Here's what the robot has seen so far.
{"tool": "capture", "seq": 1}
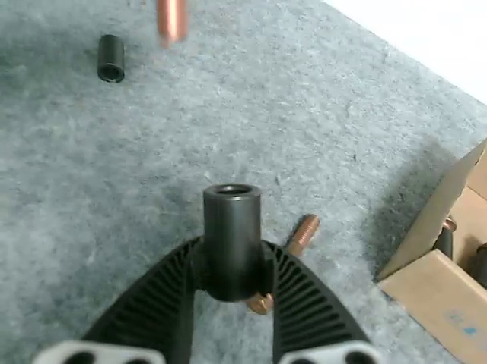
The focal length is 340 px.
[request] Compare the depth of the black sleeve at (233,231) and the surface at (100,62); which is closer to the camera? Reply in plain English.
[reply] Pretty sure it's the black sleeve at (233,231).
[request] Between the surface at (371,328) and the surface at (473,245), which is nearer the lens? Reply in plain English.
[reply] The surface at (371,328) is the nearer one.
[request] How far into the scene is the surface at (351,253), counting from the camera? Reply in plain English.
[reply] The surface at (351,253) sits about 21.7 centimeters away.
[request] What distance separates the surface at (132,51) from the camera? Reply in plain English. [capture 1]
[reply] About 27.1 centimeters from the camera.
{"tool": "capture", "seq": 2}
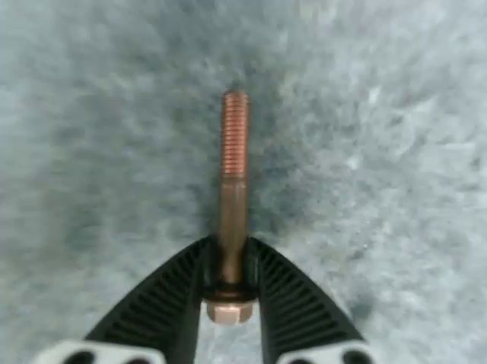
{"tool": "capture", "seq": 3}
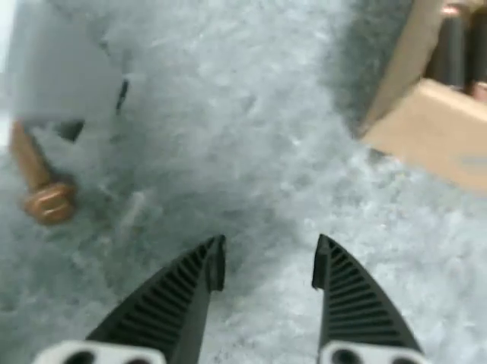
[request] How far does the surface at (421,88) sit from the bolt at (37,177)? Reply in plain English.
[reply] Best guess: 14.4 centimeters.
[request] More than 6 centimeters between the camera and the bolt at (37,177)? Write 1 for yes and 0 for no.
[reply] 1
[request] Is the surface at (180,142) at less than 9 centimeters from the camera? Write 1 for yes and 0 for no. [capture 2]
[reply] 0
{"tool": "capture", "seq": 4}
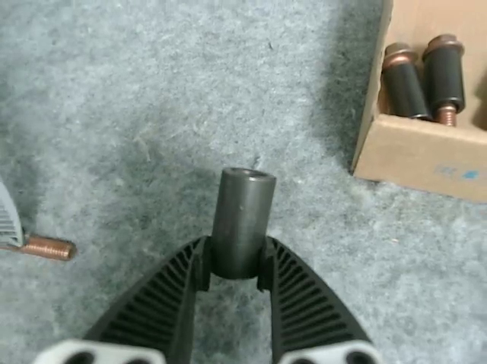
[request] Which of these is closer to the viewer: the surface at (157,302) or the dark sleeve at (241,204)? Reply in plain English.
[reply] Closer: the surface at (157,302)
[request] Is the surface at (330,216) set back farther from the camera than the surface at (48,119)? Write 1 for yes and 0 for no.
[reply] 0
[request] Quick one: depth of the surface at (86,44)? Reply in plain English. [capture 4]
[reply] 24.6 centimeters.
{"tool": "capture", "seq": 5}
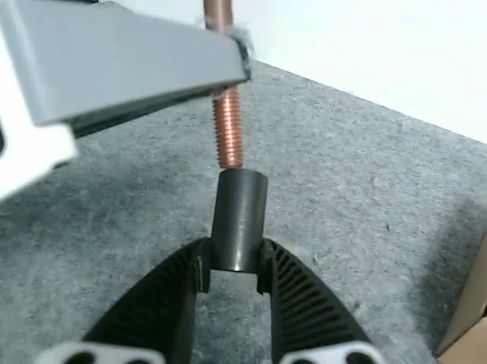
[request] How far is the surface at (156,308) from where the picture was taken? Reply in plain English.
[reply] About 8.9 centimeters.
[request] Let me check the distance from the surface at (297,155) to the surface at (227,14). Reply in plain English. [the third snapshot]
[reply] 7.7 centimeters or so.
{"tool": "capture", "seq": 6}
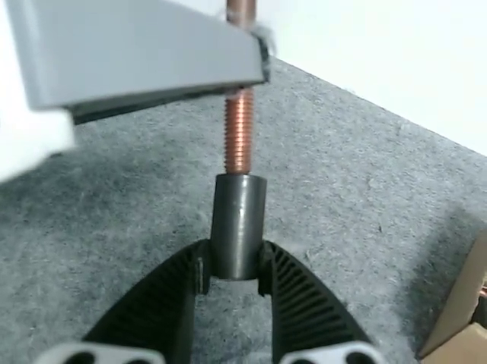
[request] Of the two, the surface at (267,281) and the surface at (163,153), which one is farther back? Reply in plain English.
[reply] The surface at (163,153) is further away.
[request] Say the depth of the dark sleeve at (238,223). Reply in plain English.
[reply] Its depth is about 11.8 centimeters.
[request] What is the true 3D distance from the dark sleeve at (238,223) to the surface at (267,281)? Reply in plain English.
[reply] Roughly 2.2 centimeters.
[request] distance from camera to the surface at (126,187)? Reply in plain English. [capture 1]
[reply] 20.0 centimeters from the camera.
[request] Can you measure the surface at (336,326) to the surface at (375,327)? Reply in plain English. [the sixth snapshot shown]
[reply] About 15.4 centimeters, straight-line.
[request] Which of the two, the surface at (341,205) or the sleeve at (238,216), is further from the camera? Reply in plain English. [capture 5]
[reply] My answer is the surface at (341,205).
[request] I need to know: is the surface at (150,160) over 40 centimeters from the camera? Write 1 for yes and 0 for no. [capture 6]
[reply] 0
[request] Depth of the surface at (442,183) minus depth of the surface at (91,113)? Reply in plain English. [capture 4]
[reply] My estimate is -6.1 centimeters.
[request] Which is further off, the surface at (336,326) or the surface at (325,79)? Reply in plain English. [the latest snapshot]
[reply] The surface at (325,79) is more distant.
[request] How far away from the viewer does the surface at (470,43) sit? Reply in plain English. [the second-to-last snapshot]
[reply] It's roughly 35.7 centimeters from the lens.
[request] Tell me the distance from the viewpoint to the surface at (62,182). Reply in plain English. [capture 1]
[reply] It's roughly 19.1 centimeters from the lens.
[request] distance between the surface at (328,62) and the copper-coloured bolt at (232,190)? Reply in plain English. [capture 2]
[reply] It comes to 6.3 centimeters.
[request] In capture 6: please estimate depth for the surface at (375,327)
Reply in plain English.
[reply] Somewhere near 21.5 centimeters.
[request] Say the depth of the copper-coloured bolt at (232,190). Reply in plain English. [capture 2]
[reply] Close to 12.0 centimeters.
